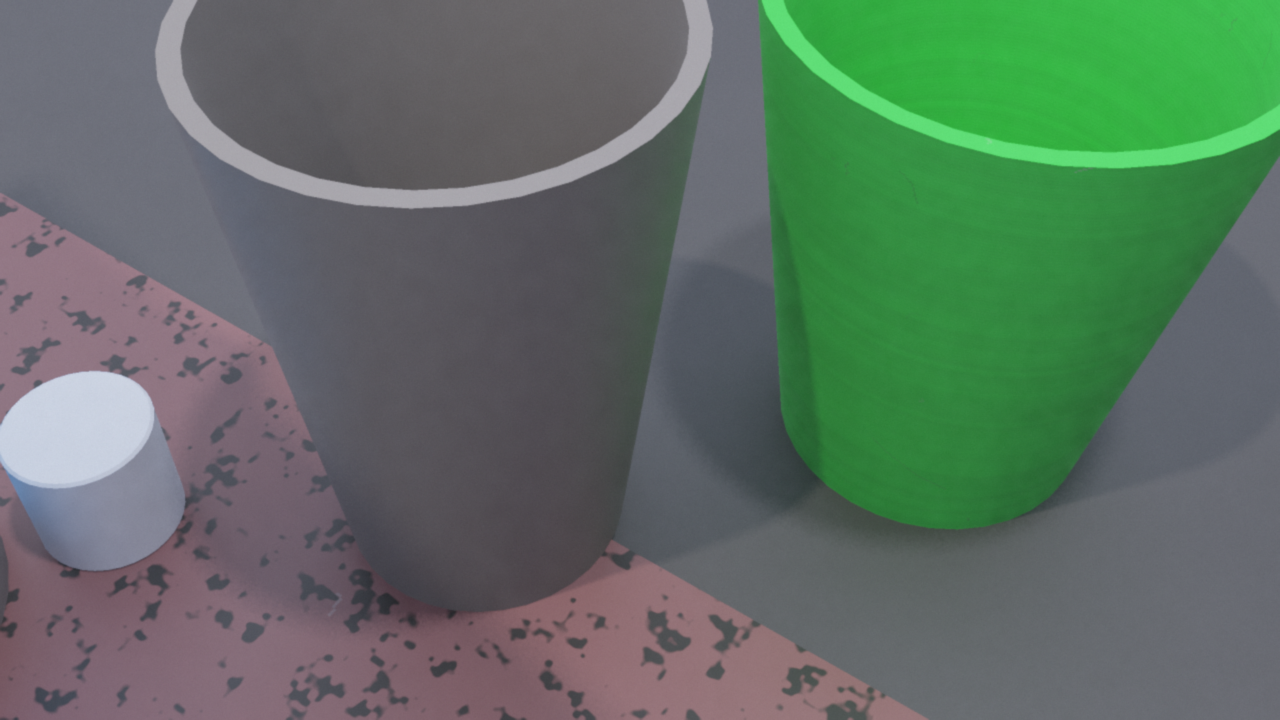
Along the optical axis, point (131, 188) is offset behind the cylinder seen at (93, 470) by 0.085 metres.
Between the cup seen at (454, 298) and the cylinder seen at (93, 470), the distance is 0.089 metres.
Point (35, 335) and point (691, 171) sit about 0.141 metres from each other.
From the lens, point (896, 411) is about 0.224 metres away.
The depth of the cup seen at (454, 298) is 0.167 metres.
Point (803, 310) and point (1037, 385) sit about 0.038 metres from each other.
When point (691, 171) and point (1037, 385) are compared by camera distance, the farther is point (691, 171).
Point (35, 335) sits 0.274 metres from the camera.
